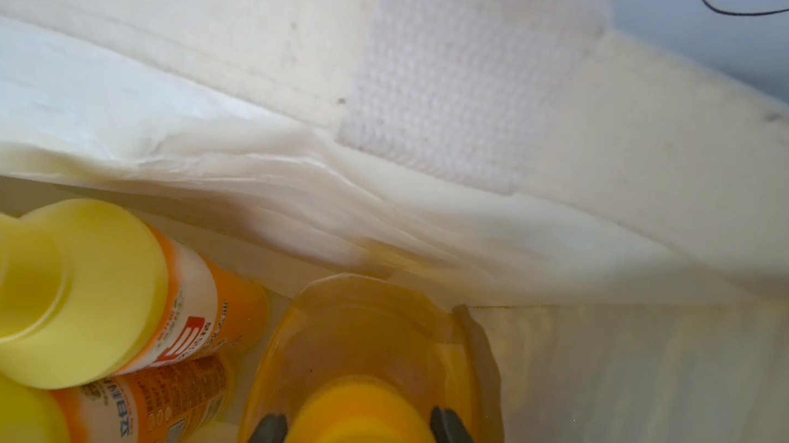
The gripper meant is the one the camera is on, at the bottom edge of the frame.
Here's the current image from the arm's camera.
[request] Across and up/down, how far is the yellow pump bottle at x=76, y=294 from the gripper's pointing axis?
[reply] Left: 0.075 m, up: 0.028 m
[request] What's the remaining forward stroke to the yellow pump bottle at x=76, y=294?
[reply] 0.016 m
